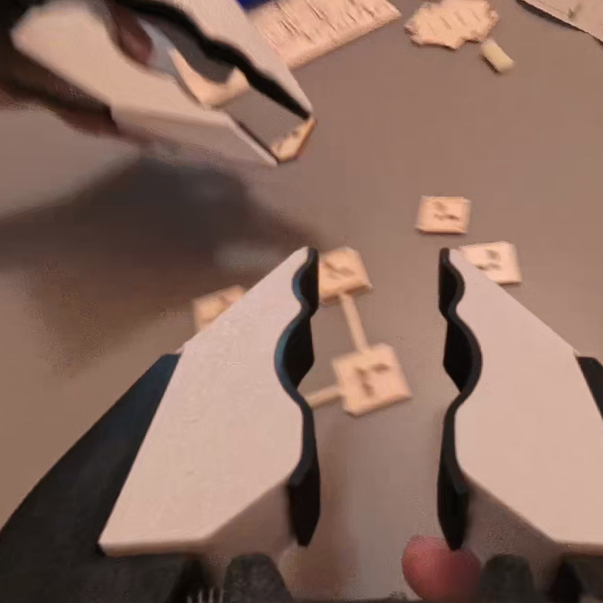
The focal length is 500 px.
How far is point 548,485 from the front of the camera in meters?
0.065

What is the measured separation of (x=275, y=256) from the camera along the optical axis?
268mm

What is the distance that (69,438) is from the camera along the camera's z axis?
245 millimetres

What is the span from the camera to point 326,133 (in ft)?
1.027

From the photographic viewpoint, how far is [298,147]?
0.309m

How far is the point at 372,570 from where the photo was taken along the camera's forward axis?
0.558ft

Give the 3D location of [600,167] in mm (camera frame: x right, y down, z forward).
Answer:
(155, -69, 232)

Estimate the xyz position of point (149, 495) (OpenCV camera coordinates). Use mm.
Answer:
(-20, 26, 72)

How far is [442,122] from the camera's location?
11.28 inches

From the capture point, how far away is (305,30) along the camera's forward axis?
1.270ft

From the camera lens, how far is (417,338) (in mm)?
214

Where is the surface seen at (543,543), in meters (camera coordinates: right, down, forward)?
(0.031, 0.031, 0.059)
